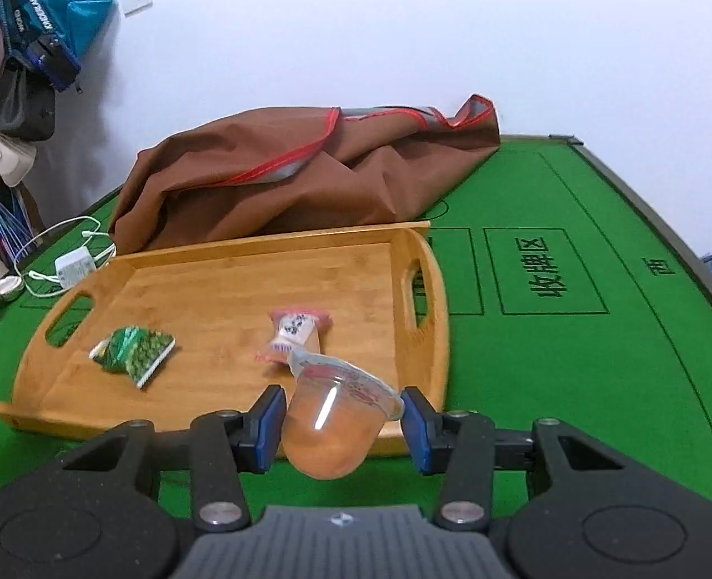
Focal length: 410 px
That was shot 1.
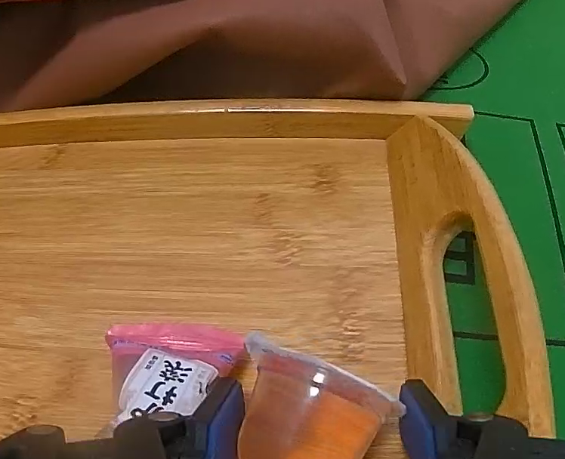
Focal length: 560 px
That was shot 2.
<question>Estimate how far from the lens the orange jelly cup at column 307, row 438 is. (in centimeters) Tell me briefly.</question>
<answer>It's about 13.0 cm away.</answer>
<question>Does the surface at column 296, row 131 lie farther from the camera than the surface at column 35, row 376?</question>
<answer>yes</answer>
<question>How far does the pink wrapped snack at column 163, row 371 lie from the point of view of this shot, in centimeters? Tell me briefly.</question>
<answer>About 15.3 cm from the camera.</answer>
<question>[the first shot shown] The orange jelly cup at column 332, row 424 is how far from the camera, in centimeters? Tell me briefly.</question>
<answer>Somewhere near 12.8 cm.</answer>
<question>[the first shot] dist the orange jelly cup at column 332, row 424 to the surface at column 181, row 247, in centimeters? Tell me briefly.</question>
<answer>approx 37.1 cm</answer>
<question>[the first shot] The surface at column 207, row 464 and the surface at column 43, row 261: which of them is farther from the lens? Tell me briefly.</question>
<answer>The surface at column 43, row 261 sits farther back.</answer>
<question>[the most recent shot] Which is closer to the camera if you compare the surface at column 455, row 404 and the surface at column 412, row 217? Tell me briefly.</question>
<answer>It looks like the surface at column 455, row 404 is nearer.</answer>
